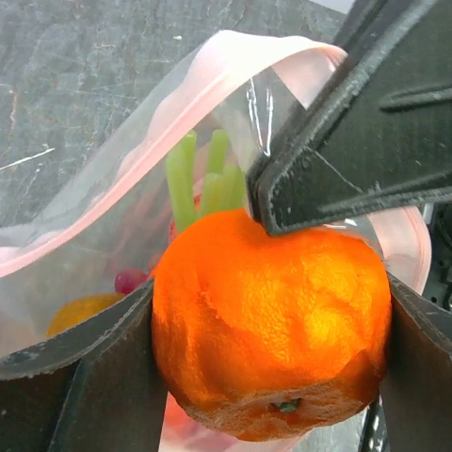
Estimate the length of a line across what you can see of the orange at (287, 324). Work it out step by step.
Real span ≈ 6.1 cm
Opposite edges: (153, 324), (390, 324)
Apparent span = 390 - 153 = 237 px
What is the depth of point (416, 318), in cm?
9.7
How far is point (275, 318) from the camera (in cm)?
9.2
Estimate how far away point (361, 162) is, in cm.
9.0
